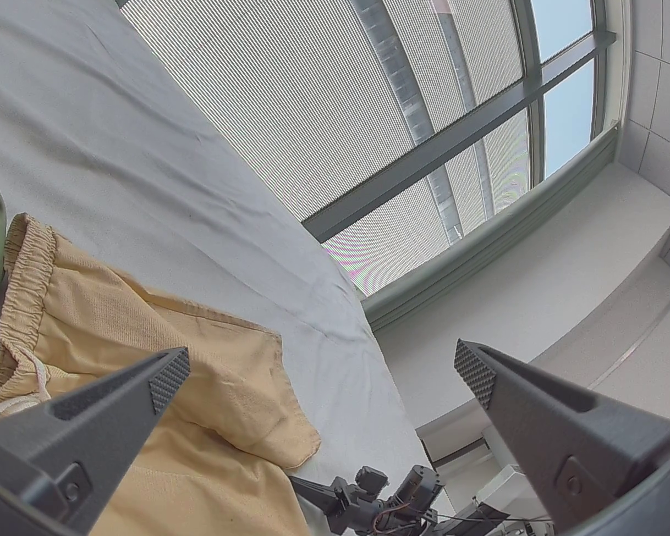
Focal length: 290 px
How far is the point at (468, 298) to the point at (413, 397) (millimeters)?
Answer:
830
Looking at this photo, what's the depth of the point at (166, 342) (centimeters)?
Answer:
22.2
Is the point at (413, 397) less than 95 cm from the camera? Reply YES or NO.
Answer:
NO.
